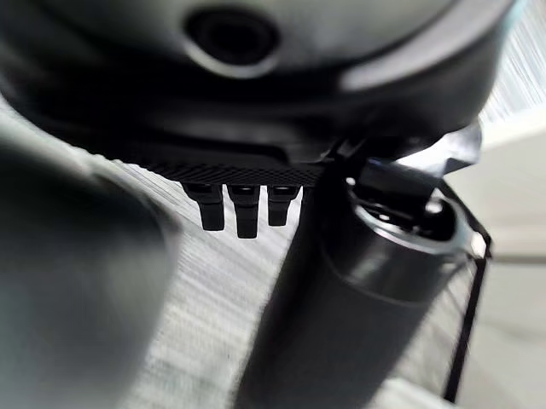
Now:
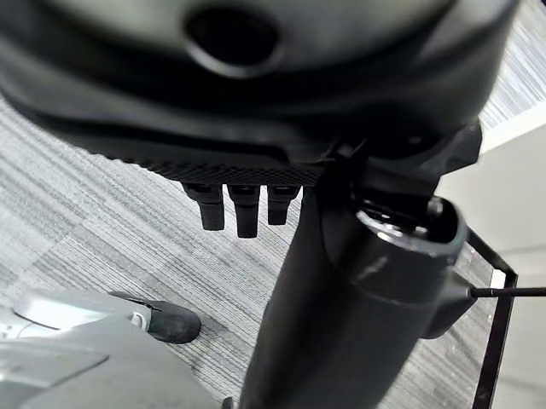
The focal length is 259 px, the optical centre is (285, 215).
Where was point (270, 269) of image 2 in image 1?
hidden
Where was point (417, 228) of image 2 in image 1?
on the gripper
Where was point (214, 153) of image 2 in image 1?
on the gripper
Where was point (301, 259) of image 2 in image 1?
on the gripper
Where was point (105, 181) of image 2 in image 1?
hidden
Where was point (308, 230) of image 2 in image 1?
on the gripper
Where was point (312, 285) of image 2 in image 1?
on the gripper
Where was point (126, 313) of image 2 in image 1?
hidden
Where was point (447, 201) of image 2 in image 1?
on the gripper
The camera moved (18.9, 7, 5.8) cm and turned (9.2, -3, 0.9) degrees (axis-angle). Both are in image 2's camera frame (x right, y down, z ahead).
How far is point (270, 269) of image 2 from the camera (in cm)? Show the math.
Match in image 1: hidden, so can't triangulate
Depth ≈ 63.2 cm
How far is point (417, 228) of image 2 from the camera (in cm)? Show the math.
Match in image 1: it moves with the camera, so can't triangulate
Depth ≈ 6.5 cm
